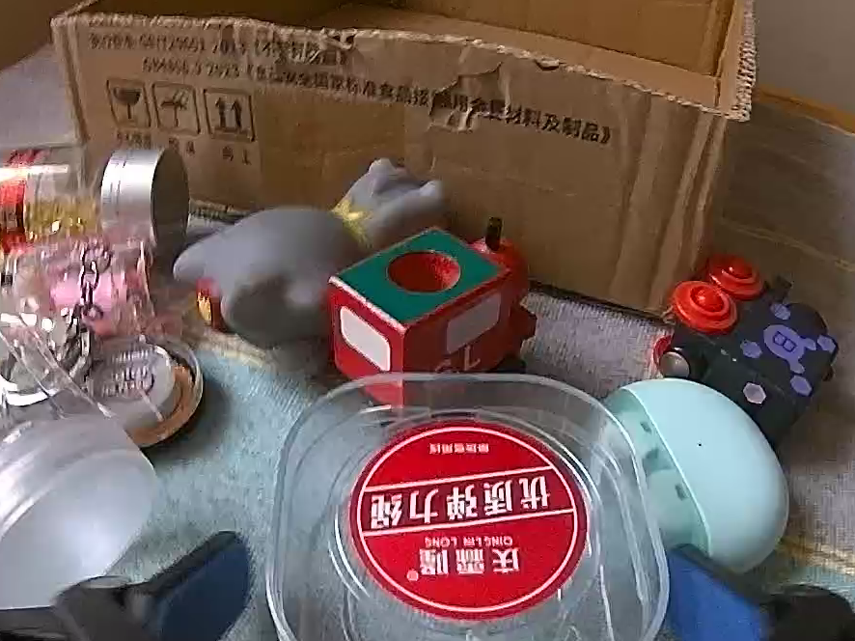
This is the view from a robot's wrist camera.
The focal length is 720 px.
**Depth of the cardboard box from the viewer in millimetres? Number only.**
208

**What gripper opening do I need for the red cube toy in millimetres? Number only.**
48

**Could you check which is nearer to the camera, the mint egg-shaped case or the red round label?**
red round label

